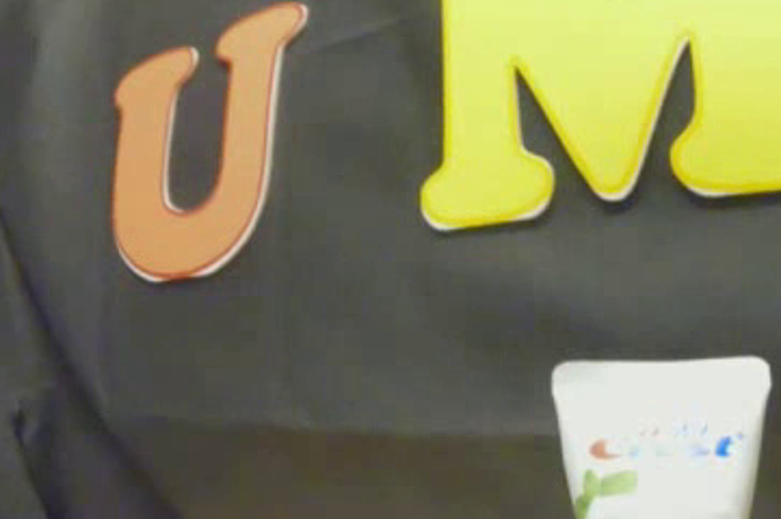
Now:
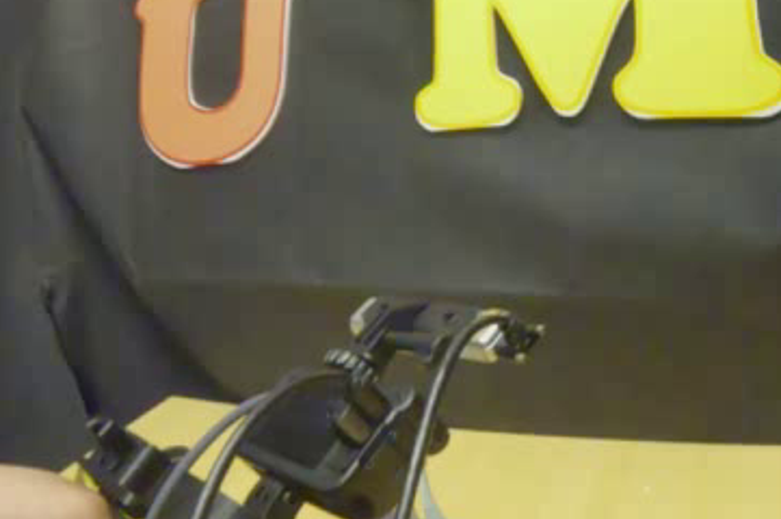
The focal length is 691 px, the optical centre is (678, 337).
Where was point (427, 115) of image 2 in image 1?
[436, 209]
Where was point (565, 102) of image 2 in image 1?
[610, 182]
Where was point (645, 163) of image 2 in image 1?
[716, 253]
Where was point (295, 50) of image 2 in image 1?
[281, 138]
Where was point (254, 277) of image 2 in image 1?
[234, 412]
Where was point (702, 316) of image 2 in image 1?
out of view
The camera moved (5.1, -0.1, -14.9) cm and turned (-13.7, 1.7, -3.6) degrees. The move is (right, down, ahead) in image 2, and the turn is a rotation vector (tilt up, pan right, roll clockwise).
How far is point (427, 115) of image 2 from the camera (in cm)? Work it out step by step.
Same point in image 1: (436, 209)
Lens distortion: too large to triangulate
Depth ≈ 62.1 cm
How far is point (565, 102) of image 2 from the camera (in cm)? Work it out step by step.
Same point in image 1: (610, 182)
Lens distortion: too large to triangulate
Depth ≈ 58.8 cm
